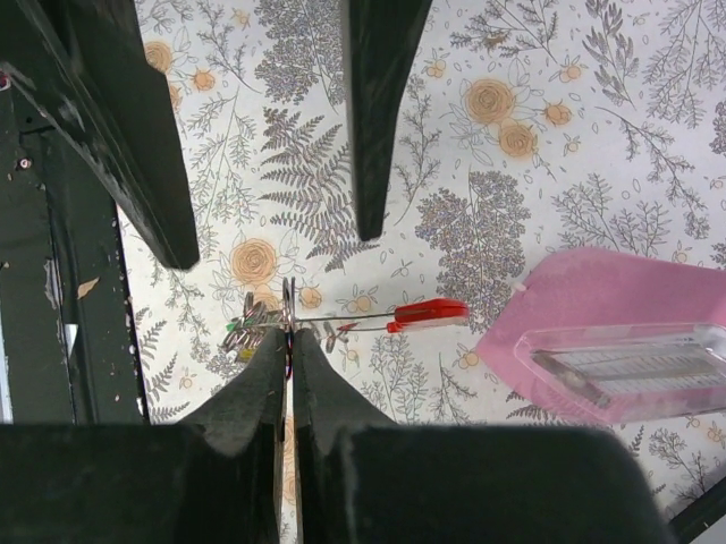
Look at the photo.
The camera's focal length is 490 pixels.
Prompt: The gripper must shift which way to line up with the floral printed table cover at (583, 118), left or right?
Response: Right.

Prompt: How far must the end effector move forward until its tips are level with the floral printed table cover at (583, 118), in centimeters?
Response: Around 27.2 centimeters.

